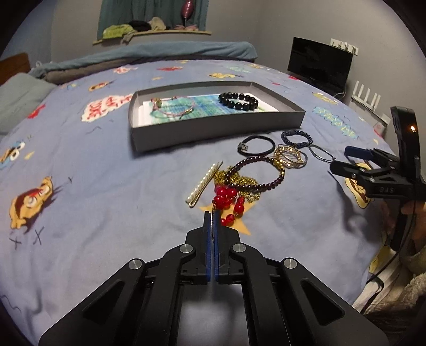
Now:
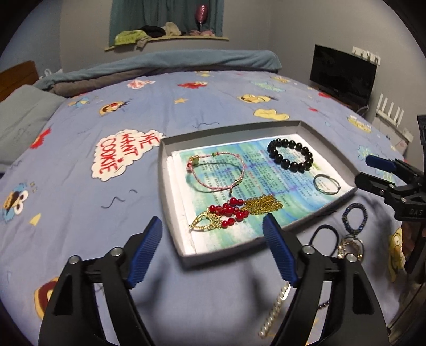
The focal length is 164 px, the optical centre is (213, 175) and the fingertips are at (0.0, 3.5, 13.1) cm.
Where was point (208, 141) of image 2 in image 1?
[171, 94]
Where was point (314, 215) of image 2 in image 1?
[249, 129]
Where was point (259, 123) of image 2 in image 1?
[213, 81]
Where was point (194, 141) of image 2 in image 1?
[161, 93]
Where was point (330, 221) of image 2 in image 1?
[267, 135]
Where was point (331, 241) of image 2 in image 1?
[266, 146]
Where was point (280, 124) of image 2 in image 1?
[232, 83]
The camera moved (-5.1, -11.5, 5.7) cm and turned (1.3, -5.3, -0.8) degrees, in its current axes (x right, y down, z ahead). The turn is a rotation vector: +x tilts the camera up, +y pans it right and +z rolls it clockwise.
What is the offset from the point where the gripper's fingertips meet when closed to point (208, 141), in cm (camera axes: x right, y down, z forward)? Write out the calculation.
In image 1: (171, 94)
Lens distortion: too large to triangulate
Depth by eye ≈ 27.6 cm
Right of the camera ≈ -0.7 cm
Down from the camera ≈ -5.8 cm
Offset = (right, down, depth) - fingertips = (-0.7, -5.8, 27.6) - (0.0, 3.5, 13.1) = (-0.7, -9.3, 14.5) cm
Between the fingers? no
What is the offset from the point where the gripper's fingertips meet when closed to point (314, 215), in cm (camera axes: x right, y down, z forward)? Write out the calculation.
In image 1: (249, 129)
Lens distortion: too large to triangulate
Depth by eye ≈ 15.7 cm
Right of the camera ≈ 11.5 cm
Down from the camera ≈ 4.5 cm
Offset = (right, down, depth) - fingertips = (11.5, 4.5, 15.7) - (0.0, 3.5, 13.1) = (11.5, 1.0, 2.6) cm
Between the fingers? no
